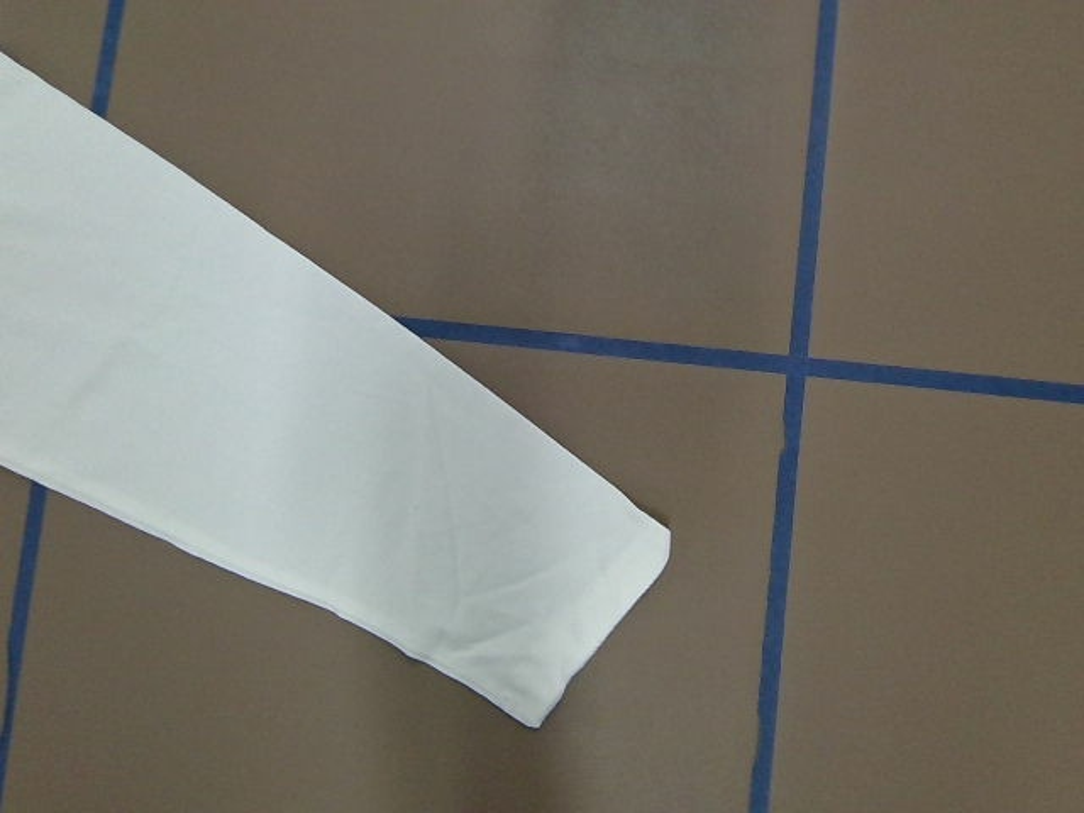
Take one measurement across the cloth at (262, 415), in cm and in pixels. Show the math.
Physical span ≈ 16.5 cm
Opposite edges: (177, 544), (347, 288)
Span in the image = √((347 - 177)² + (544 - 288)²) = 307 px
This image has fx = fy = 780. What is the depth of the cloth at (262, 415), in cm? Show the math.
Depth = focal length × physical span / span in the image = 780 × 16.5 / 307 = 41.9 cm
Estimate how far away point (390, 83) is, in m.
0.435
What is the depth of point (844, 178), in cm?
41.6
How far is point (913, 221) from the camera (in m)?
0.412
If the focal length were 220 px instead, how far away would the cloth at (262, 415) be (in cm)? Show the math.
Depth = focal length × physical span / span in the image = 220 × 16.5 / 307 = 11.8 cm
